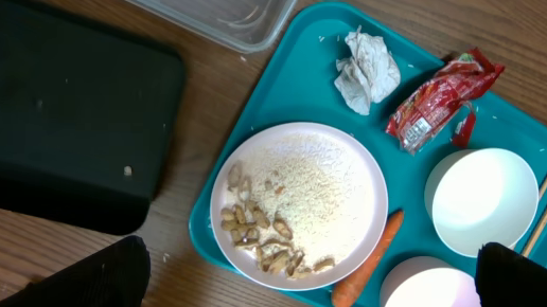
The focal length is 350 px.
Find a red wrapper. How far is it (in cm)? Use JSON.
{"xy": [462, 80], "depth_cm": 35.2}
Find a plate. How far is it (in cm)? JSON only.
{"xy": [323, 133], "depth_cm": 35.7}
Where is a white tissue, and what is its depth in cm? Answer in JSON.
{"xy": [368, 80], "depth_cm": 32.8}
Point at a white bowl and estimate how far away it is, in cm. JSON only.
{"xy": [480, 184], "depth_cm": 38.4}
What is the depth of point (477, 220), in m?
0.397
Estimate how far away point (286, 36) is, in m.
0.335
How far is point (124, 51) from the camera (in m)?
0.329
